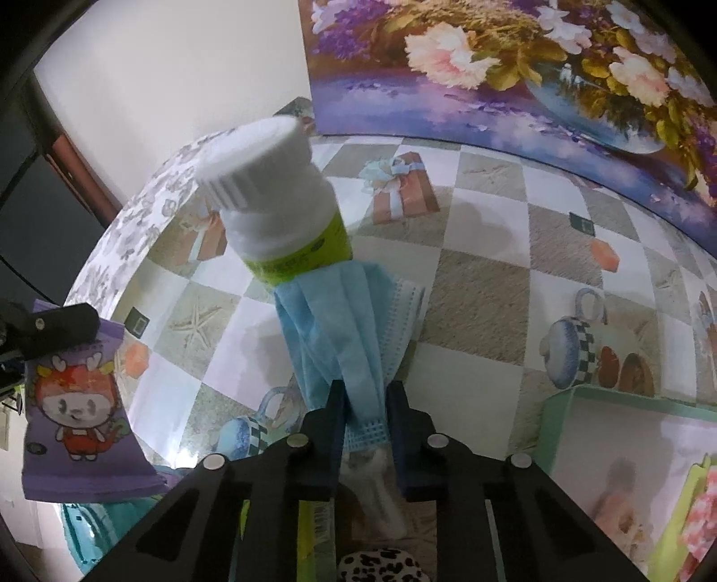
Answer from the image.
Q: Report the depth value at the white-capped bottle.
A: ~94 millimeters.
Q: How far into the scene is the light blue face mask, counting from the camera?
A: ~117 millimeters.
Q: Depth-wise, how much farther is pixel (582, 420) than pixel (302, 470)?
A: ~36 millimeters.
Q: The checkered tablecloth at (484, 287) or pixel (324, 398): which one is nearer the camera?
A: Pixel (324, 398).
